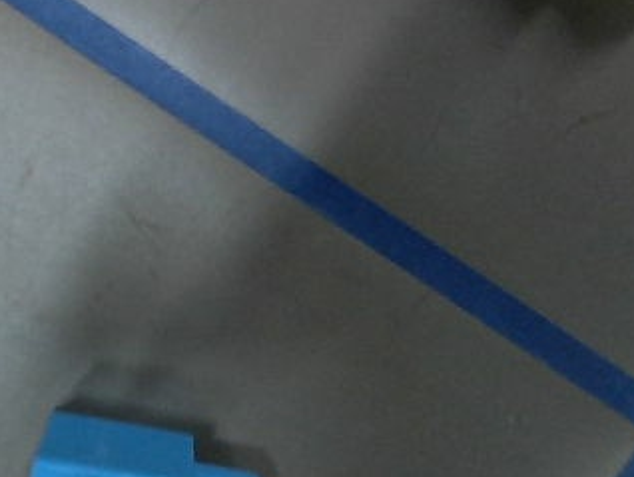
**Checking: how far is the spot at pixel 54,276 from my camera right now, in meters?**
0.228

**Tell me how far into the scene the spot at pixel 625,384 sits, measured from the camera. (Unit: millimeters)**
252

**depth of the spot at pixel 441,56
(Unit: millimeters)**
231

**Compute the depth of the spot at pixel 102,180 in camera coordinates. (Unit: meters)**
0.225

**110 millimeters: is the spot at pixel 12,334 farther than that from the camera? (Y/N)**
Y

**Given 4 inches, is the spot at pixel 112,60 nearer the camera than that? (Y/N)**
N

